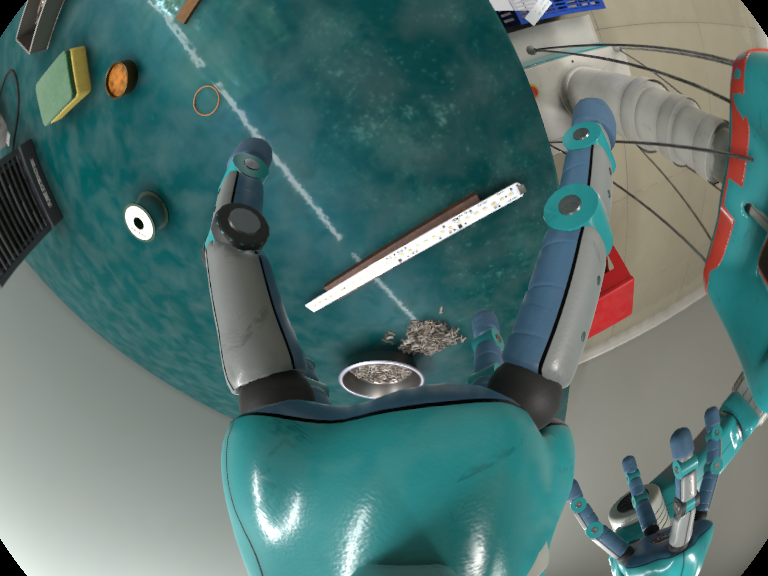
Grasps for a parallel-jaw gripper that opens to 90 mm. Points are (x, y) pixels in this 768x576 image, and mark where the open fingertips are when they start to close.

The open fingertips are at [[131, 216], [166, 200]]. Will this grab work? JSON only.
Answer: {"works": true}

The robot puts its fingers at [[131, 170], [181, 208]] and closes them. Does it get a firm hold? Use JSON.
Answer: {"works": false, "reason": "slips"}

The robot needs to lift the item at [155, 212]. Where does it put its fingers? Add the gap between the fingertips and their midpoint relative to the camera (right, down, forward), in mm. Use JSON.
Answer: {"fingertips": [[133, 188], [167, 235]], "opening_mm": 75, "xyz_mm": [-278, -90, 236]}

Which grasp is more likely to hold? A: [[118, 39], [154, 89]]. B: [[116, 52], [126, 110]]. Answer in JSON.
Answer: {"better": "B", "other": "slips"}

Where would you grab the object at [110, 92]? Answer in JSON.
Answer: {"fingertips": [[125, 50], [125, 105]]}

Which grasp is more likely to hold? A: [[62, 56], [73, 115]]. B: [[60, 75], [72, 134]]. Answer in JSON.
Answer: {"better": "A", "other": "finger_hits_object"}

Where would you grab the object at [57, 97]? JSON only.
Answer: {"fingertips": [[75, 112], [77, 43]]}

